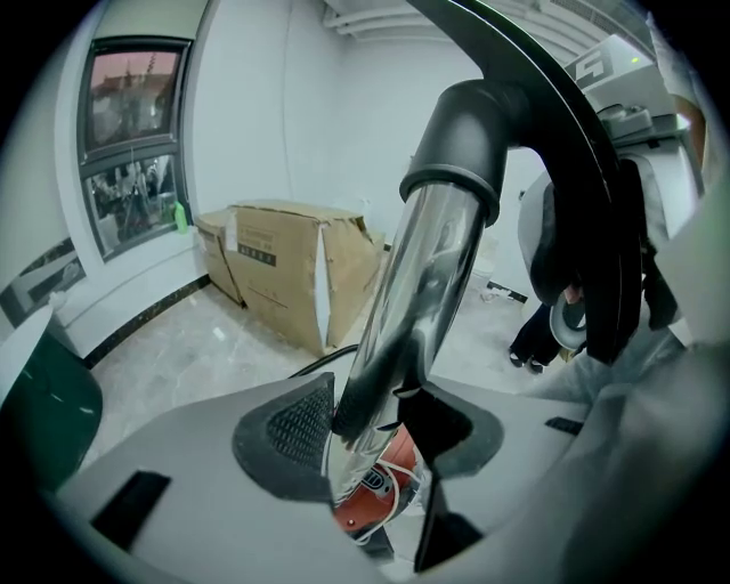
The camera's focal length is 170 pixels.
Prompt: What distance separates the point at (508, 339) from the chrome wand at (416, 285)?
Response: 1.571 m

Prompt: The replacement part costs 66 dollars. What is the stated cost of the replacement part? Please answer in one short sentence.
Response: The replacement part costs 66 dollars.

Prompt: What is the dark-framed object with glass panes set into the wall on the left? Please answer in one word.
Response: Window

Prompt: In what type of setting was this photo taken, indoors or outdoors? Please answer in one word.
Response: Indoors

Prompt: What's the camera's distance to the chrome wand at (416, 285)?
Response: 0.069 m

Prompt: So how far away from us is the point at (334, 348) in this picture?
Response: 0.888 m

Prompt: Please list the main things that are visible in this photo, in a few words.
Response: Cardboard boxes, a window, a shiny metal tube, a dark green container

